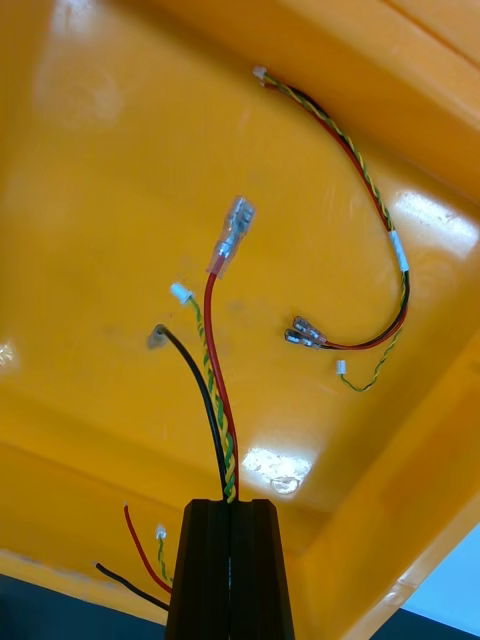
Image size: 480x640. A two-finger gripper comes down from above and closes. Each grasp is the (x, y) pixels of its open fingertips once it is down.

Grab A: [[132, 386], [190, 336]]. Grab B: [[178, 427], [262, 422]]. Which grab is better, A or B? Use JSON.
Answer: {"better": "B", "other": "misses"}

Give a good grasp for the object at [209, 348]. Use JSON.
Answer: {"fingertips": [[191, 416], [242, 404]]}

